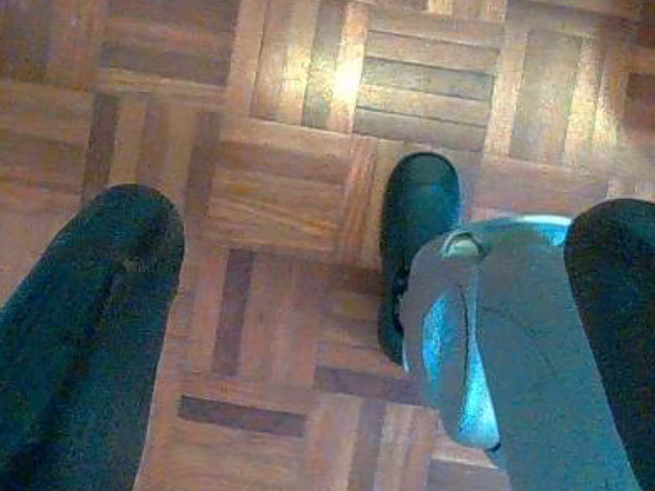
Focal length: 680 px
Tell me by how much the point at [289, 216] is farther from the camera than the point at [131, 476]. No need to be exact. 22 inches
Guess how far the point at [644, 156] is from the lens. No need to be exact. 25 inches
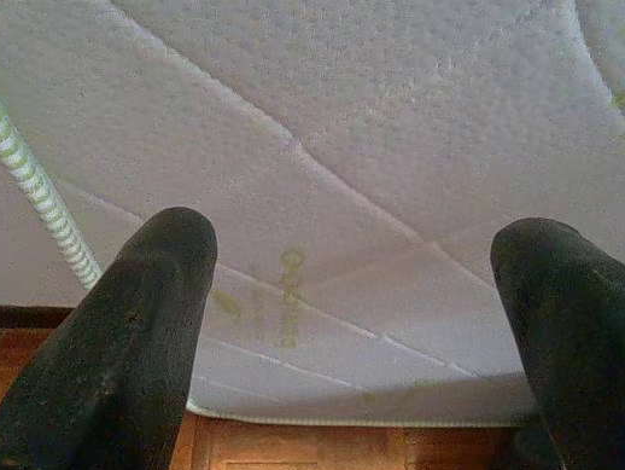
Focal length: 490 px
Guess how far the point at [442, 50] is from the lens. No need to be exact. 6 inches
